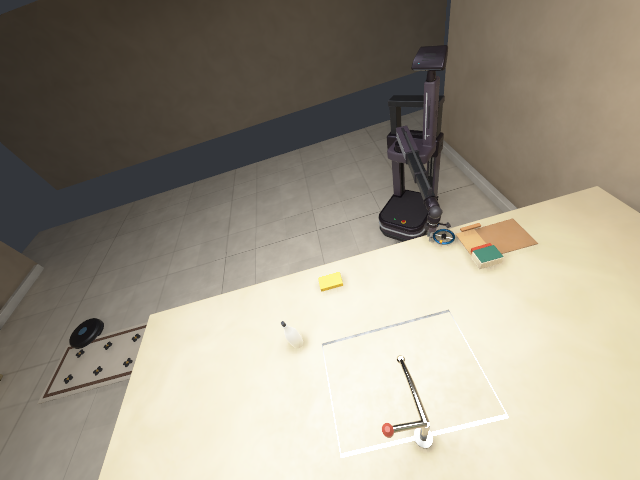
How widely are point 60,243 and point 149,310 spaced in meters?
3.038

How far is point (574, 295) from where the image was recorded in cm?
130.0

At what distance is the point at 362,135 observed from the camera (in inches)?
181.39

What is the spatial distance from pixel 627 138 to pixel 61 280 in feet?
20.163

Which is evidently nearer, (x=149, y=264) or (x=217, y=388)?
(x=217, y=388)

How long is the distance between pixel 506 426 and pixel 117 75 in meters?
7.115

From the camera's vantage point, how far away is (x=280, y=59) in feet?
17.391

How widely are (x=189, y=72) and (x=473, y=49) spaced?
4.932m

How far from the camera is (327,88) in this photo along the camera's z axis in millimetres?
5797

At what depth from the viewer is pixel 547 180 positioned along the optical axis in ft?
7.348

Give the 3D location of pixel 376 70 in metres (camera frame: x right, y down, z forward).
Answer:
(1.182, -3.547, 5.703)

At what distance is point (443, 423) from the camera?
43.41 inches

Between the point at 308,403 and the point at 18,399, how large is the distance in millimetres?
3464

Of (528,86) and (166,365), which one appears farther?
(528,86)

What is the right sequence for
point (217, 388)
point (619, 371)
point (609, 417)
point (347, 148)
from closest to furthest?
point (609, 417), point (619, 371), point (217, 388), point (347, 148)

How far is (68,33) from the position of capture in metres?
4.571

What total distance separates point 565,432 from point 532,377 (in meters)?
0.190

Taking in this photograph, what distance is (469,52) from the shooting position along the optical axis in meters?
2.725

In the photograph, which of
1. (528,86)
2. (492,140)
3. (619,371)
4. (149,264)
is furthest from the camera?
(149,264)

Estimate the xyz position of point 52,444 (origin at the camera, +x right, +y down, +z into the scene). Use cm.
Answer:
(-232.4, 177.7, 236.8)

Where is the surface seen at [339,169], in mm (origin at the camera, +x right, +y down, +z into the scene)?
(293, -1060, 4099)

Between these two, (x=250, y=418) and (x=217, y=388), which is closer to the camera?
(x=250, y=418)

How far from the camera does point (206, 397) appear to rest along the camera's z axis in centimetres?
140.8
